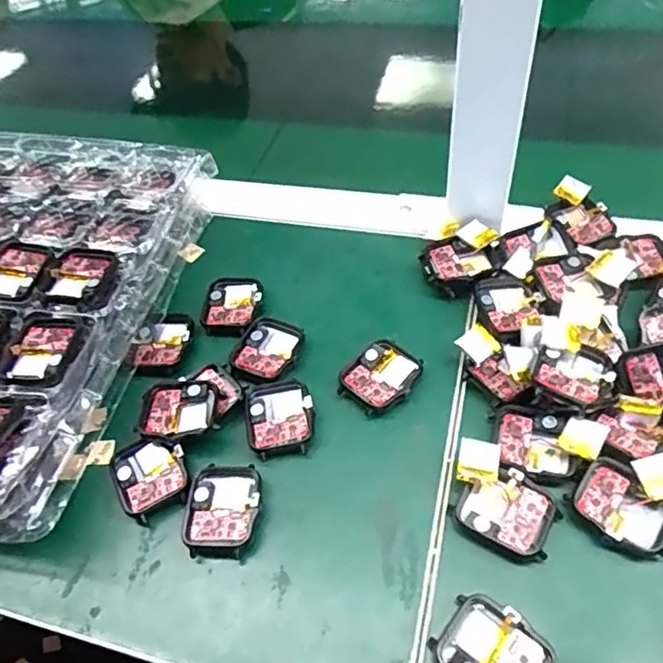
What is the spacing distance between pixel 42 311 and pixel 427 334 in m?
0.229

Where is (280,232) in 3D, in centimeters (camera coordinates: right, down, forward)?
(-3.9, -7.6, 44.6)

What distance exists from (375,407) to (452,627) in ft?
0.383

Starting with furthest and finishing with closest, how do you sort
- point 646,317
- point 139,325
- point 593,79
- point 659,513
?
point 593,79 → point 139,325 → point 646,317 → point 659,513

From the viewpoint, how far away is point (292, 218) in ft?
1.493

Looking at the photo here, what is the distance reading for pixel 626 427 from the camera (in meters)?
0.308

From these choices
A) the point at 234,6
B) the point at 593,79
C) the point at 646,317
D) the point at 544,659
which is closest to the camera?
the point at 544,659

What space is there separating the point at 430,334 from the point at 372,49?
46.79 inches

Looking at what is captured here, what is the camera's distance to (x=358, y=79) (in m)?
1.443

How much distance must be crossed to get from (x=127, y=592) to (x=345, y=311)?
206mm

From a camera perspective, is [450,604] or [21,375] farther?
[21,375]

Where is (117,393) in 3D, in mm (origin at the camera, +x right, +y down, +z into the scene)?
(-129, 37, 350)

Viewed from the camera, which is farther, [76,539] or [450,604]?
[76,539]

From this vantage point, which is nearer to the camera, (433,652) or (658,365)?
(433,652)

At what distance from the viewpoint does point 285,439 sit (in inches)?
12.77

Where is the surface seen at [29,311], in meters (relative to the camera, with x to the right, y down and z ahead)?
(-0.176, -0.012, 0.339)

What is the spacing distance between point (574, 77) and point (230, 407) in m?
0.497

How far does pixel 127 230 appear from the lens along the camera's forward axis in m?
0.391

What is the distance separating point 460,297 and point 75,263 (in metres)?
0.242

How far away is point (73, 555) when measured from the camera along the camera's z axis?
30.2 centimetres

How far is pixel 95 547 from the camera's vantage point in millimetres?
302

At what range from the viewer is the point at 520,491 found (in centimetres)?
29.1

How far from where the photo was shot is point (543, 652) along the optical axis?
0.247 metres
